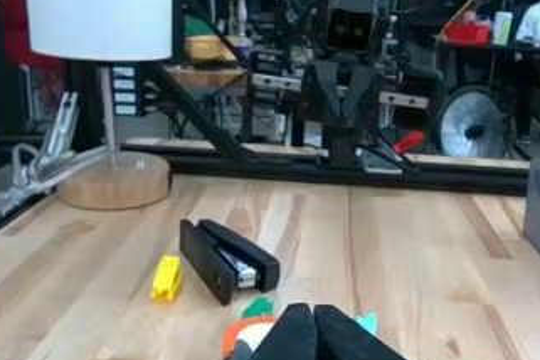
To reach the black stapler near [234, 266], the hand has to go left.
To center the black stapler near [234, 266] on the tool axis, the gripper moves 0.04 m to the left and 0.13 m down.
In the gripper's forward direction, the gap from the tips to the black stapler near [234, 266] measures 0.34 m.
